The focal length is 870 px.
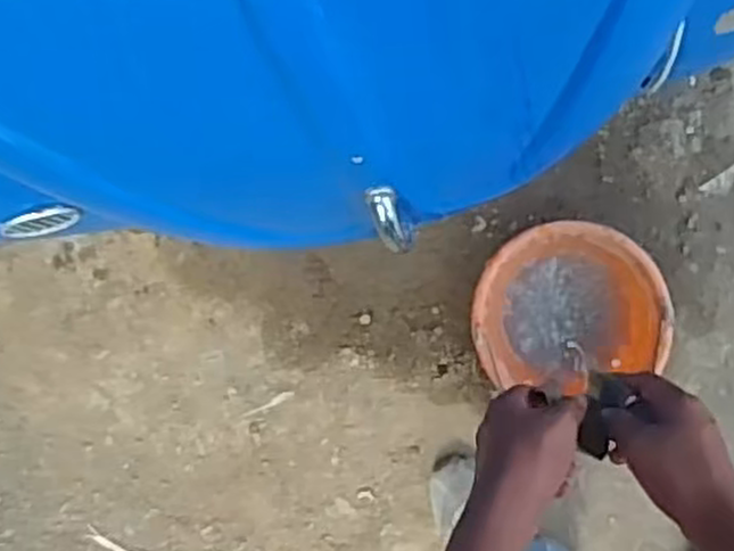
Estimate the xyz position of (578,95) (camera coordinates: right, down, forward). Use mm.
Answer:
(184, -157, 747)

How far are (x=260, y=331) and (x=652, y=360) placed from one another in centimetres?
55.1

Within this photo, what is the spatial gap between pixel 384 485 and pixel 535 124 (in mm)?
668

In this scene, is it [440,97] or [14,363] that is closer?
[440,97]

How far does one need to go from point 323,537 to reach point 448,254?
17.72 inches

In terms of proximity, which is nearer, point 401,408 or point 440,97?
point 440,97

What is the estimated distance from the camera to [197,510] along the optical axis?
1.302 m

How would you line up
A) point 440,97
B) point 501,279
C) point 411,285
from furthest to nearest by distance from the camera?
point 411,285 > point 501,279 > point 440,97

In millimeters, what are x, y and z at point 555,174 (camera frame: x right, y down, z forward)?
(262, -140, 1194)

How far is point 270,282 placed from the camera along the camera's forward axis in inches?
49.68

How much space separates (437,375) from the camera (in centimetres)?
122.9

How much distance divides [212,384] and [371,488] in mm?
278

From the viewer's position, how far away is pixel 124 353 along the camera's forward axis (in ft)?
4.267

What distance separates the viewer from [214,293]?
1271mm

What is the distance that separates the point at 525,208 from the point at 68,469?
777mm

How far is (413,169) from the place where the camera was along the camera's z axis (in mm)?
803

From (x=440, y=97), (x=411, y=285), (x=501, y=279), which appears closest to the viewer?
(x=440, y=97)

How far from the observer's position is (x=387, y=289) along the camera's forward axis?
123.1 cm

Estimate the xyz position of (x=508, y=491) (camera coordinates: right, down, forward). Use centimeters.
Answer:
(8.2, 12.6, 50.4)

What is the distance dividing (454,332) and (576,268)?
19.5cm

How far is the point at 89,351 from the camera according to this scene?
1307 mm

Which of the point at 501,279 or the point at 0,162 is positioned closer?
the point at 0,162

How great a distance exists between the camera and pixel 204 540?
1.304 m
